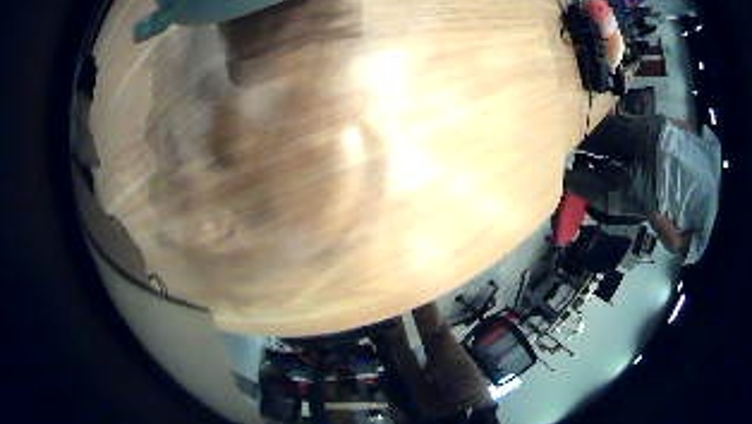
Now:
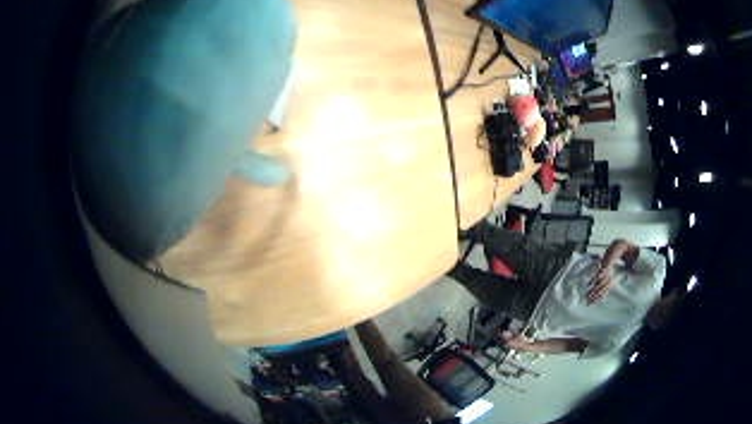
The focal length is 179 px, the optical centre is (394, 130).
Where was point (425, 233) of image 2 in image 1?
[530, 146]
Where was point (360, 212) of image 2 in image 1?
[420, 80]
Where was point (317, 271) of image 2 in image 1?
[332, 220]
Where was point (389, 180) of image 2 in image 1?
[467, 30]
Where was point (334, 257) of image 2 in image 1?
[367, 186]
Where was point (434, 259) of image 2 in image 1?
[538, 198]
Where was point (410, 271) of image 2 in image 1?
[506, 219]
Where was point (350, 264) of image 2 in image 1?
[404, 203]
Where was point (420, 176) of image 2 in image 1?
[514, 38]
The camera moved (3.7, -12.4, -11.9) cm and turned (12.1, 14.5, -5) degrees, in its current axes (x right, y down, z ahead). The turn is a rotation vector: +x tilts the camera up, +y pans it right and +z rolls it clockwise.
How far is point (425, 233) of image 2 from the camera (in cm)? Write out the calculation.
Match in image 1: (530, 146)
Lens distortion: too large to triangulate
Estimated depth ≈ 29.4 cm
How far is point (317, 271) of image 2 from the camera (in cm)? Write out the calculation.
Match in image 1: (332, 220)
Lens distortion: too large to triangulate
Estimated depth ≈ 19.8 cm
